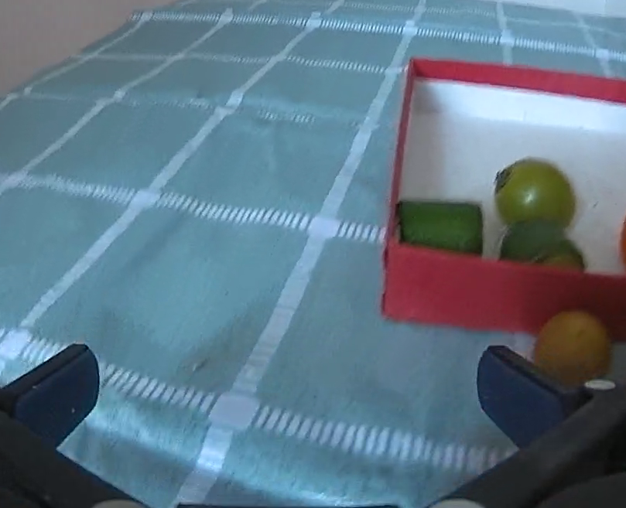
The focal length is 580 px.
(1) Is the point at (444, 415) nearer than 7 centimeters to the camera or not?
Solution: No.
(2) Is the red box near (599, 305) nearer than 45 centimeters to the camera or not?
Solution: Yes.
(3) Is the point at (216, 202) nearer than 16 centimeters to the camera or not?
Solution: No.
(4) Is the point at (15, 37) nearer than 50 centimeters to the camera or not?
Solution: No.
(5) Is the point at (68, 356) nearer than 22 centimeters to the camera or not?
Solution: Yes.
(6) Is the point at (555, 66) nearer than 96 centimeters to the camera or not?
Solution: Yes.
